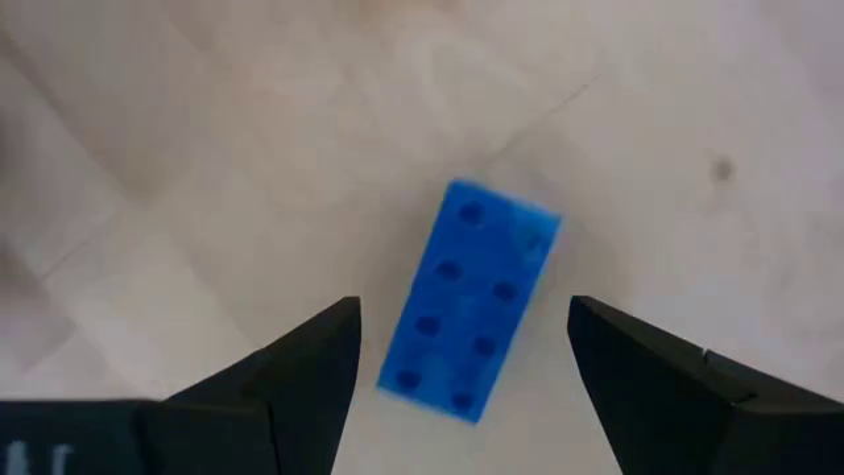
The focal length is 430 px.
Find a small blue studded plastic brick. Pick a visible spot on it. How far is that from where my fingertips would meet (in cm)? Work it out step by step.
Where the fingertips would meet: at (465, 311), depth ≈ 10.9 cm
Small blue studded plastic brick: at (493, 232), depth ≈ 11.4 cm
Forward = object depth - fingertip depth = 11.4 - 10.9 = 0.5 cm
Right of the fingertips ≈ 0.8 cm
Down from the fingertips ≈ -2.0 cm
Total distance = sqrt(forward^2 + right^2 + down^2) = sqrt(0.5^2 + 0.8^2 + (-2.0)^2) = 2.2 cm
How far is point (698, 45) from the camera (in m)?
0.124
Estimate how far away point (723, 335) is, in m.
0.133
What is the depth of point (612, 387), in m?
0.085
